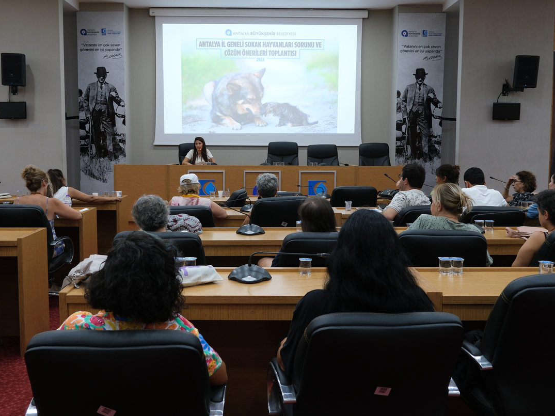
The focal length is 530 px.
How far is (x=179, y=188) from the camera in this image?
14.7 ft

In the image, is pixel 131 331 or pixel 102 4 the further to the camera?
pixel 102 4

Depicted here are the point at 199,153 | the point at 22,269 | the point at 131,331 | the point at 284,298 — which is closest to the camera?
the point at 131,331

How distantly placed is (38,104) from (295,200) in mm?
5293

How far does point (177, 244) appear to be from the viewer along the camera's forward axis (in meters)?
2.52

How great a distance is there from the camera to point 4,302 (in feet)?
11.1

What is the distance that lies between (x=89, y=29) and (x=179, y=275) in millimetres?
7853

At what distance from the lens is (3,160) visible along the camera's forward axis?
24.9ft

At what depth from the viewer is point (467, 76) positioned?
7902mm

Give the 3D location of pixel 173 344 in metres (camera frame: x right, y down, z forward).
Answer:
(-0.22, 0.29, 1.12)

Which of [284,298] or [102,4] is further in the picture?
[102,4]

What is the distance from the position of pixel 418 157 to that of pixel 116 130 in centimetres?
495

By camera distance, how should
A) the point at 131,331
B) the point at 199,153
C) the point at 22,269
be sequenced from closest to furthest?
the point at 131,331
the point at 22,269
the point at 199,153

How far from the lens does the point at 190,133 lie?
8740mm

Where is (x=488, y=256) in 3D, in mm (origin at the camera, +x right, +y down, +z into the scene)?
(1045, 240, 2662)

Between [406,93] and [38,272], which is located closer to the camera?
[38,272]

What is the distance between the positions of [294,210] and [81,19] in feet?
20.3

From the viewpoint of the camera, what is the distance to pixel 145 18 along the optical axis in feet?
28.2

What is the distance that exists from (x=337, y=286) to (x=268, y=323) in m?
0.80

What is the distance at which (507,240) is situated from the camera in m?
3.11

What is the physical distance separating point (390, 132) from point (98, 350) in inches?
331

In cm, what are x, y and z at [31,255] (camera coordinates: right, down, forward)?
(-146, 28, 309)

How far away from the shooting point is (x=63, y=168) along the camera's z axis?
7.55m
